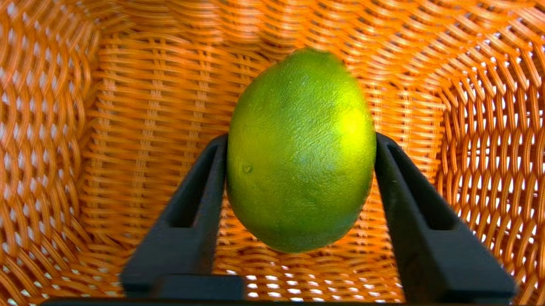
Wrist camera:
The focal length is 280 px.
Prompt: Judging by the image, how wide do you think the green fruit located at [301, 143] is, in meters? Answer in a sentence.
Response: The green fruit located at [301, 143] is roughly 0.057m across.

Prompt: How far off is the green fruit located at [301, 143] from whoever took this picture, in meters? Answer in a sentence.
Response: From where the picture was taken, the green fruit located at [301, 143] is about 0.093m away.

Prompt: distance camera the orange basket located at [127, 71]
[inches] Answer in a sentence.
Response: The orange basket located at [127, 71] has a depth from the camera of 6.1in.

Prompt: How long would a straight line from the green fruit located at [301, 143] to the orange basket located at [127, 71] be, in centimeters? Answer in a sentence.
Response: Measured in 3D, the distance from the green fruit located at [301, 143] to the orange basket located at [127, 71] is 11.8cm.

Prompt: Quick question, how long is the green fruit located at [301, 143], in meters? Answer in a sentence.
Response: The longest visible dimension of the green fruit located at [301, 143] is 0.081m.

